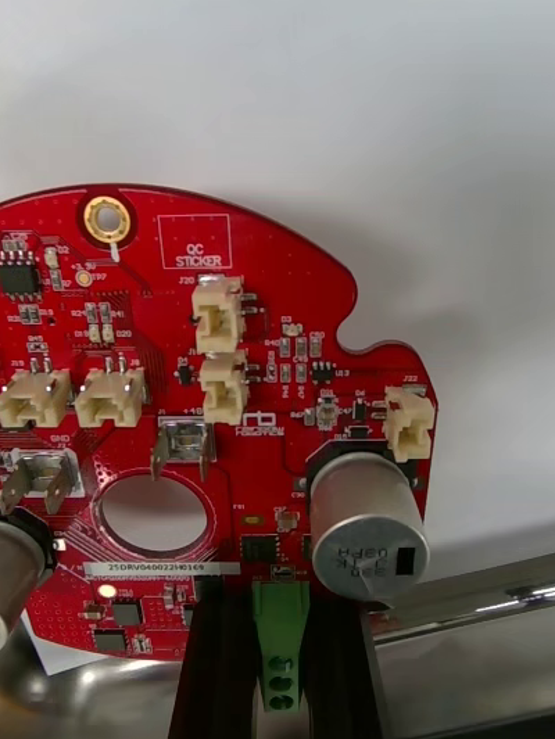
Query: Which is nearer in depth, the metal tray at (518, 592) or the round red circuit board at (171, 384)?
Result: The round red circuit board
Query: Which is nearer in depth, point (529, 534) or point (468, 343)?
Result: Point (468, 343)
Query: Which is nearer in depth, point (29, 431) or point (543, 677)?
Result: Point (29, 431)
Query: Which is nearer in depth, point (182, 251) or point (475, 470)?
Result: Point (182, 251)
Query: I'd like the distance from the camera to point (441, 112). Answer in cm.
Result: 9.1 cm
Query: Tell me the distance between point (475, 470) and the metal tray at (518, 592). Answer in cm.
Result: 3.4 cm
